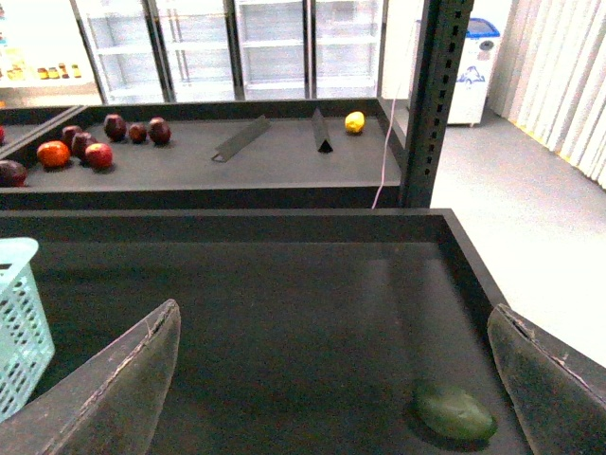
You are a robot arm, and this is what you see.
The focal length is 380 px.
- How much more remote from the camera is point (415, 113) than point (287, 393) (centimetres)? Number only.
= 19.4
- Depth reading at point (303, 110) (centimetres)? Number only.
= 148.3
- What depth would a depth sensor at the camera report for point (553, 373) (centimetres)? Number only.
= 7.7
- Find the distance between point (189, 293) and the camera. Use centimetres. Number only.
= 69.0
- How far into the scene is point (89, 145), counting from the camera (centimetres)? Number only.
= 118.9
